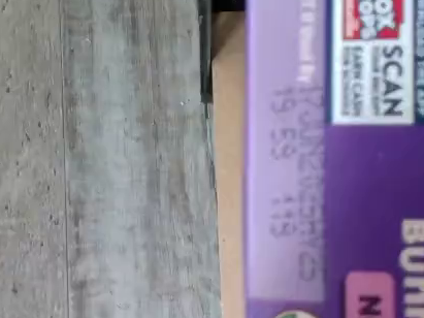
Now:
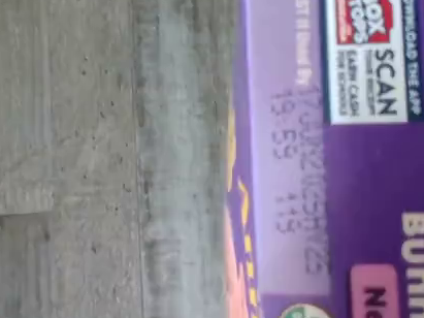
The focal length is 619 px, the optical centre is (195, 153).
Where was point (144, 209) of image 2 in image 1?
[74, 244]
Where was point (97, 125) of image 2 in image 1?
[22, 149]
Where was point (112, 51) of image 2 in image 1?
[41, 65]
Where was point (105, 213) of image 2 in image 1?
[29, 248]
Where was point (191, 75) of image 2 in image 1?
[128, 93]
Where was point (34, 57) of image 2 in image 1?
out of view
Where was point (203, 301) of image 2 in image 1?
out of view
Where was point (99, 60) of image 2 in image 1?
[25, 76]
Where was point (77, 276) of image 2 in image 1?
out of view
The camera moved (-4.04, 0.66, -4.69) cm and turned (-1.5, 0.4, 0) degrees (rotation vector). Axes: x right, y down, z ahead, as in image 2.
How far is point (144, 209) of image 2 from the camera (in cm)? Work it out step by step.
Match in image 1: (74, 244)
Lens distortion: small
Without the rotation = (74, 244) rotated by (1.5, -0.4, 0) degrees = (70, 228)
Disparity in x = 70 - 144 = -74 px
Pixels from centre = 70 - 195 = -125 px
Depth = (focal length · move right - pixels from centre · move ahead) / disparity = (619 · (-4.04) - (-125) · (-4.69)) / (-74) = (-2500.76 - 586.25) / (-74) = -3087.01 / (-74) = 41.7 cm
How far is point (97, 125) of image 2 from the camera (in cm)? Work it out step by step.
Match in image 1: (22, 149)
Lens distortion: small
Without the rotation = (22, 149) rotated by (1.5, -0.4, 0) degrees = (17, 133)
Disparity in x = 17 - 97 = -80 px
Pixels from centre = 17 - 195 = -178 px
Depth = (focal length · move right - pixels from centre · move ahead) / disparity = (619 · (-4.04) - (-178) · (-4.69)) / (-80) = (-2500.76 - 834.82) / (-80) = -3335.58 / (-80) = 41.7 cm
